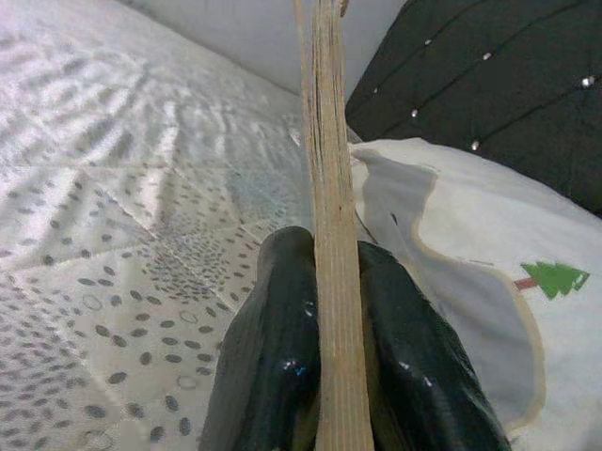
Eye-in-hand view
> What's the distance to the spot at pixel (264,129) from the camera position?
~75.6 cm
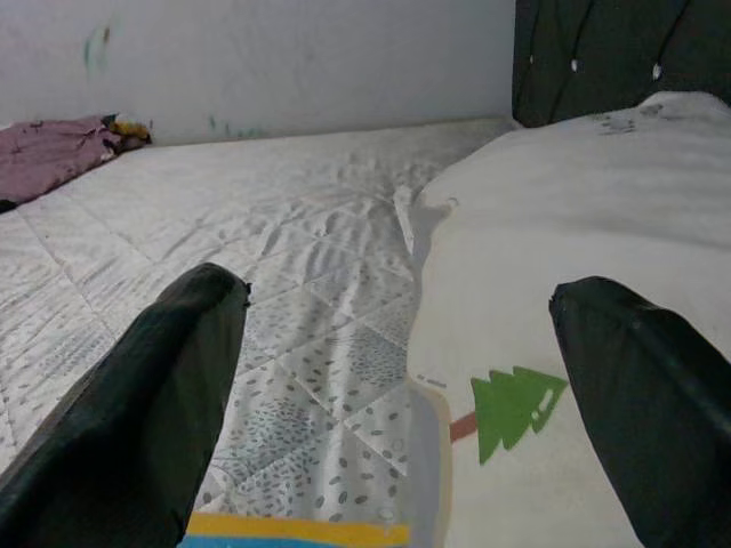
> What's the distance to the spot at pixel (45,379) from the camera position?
~43.1 cm
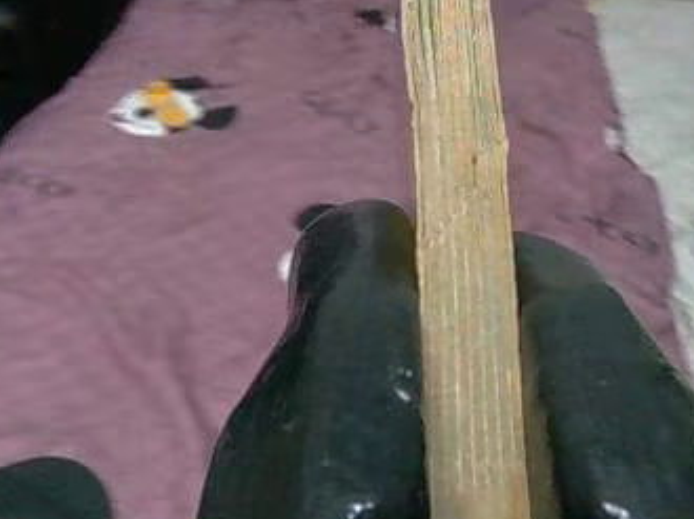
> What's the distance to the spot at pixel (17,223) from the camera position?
~74.0 cm
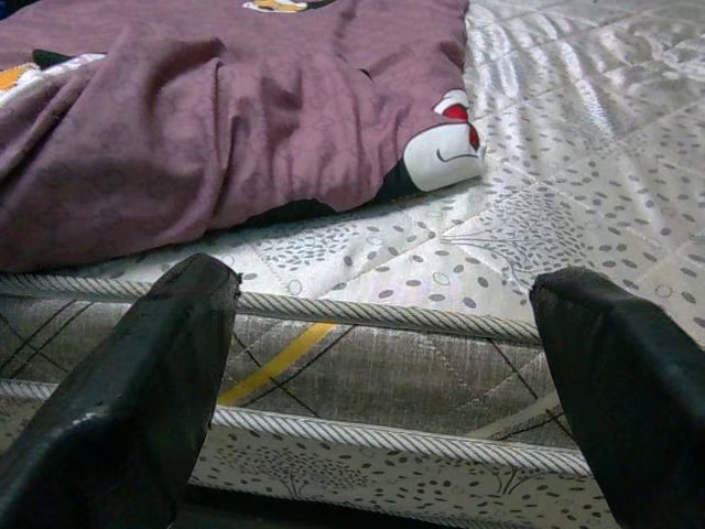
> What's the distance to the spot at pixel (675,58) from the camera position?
~51.5 cm
